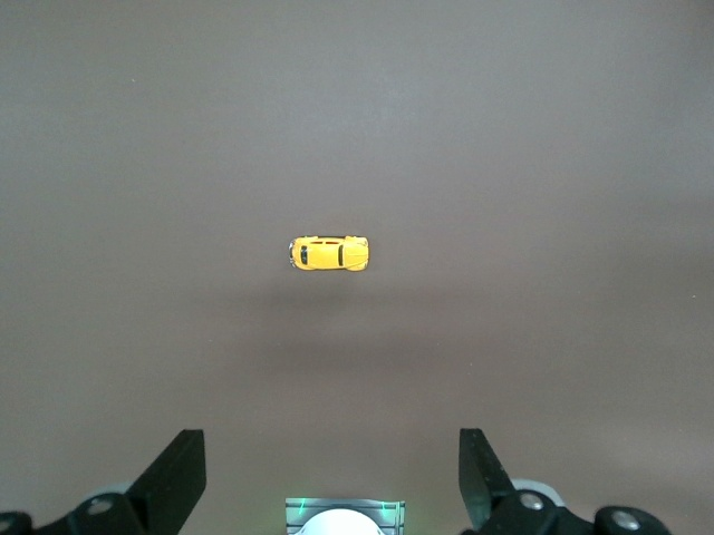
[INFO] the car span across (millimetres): 42
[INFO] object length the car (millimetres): 108
